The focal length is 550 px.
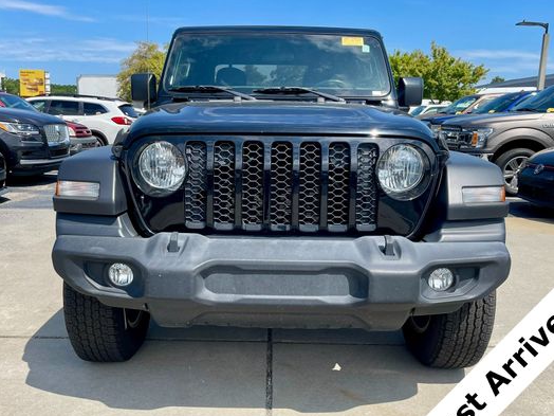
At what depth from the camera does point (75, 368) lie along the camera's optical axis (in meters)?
3.00

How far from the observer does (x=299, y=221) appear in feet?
8.29

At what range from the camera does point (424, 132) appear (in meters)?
2.54

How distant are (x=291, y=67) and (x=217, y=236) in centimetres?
167

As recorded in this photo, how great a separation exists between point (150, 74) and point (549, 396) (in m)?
3.12

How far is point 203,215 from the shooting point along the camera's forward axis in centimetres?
253

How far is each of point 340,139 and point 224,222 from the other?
646 millimetres

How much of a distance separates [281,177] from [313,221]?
0.25 m

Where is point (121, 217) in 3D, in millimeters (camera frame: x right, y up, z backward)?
(-697, -42, -2471)

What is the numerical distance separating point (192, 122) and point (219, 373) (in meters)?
1.37

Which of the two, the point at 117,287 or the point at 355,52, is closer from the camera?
the point at 117,287

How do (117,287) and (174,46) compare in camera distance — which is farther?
(174,46)

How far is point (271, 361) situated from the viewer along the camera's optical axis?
124 inches

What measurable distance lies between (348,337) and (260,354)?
613mm

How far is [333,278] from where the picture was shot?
229cm

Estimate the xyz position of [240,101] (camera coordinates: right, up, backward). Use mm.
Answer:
(-217, 635, -3288)

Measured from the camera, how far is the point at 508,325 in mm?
3735

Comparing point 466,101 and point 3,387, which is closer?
point 3,387

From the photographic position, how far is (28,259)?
496cm

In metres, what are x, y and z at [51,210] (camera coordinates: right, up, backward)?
(-3.04, -0.03, -7.43)

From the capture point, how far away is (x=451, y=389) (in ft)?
9.47

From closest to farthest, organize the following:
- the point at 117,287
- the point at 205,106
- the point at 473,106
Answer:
the point at 117,287 → the point at 205,106 → the point at 473,106

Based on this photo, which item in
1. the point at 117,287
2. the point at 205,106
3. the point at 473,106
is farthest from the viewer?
the point at 473,106
